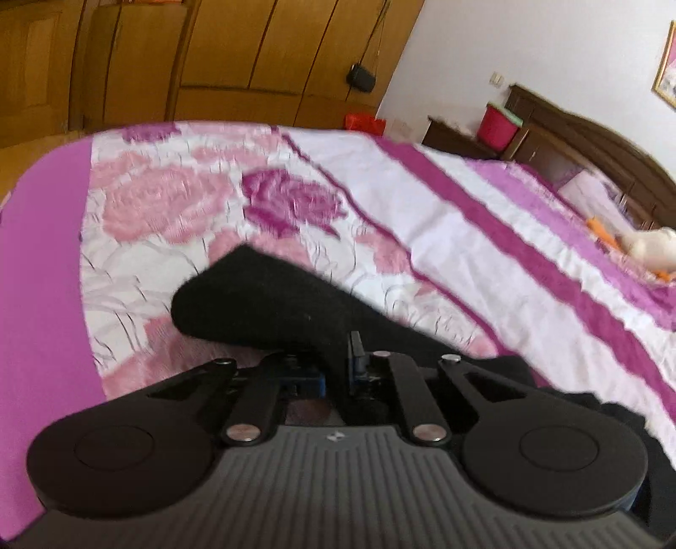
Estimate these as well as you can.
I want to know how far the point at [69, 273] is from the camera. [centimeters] 15.4cm.
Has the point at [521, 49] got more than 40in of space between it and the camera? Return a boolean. true
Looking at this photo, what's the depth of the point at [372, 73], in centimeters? The point at [372, 73] sits about 200.3cm away.
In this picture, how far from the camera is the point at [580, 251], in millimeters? 740mm or so.
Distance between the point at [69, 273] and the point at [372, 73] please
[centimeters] That's roughly 236.6cm.
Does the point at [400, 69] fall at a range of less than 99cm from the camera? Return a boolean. false
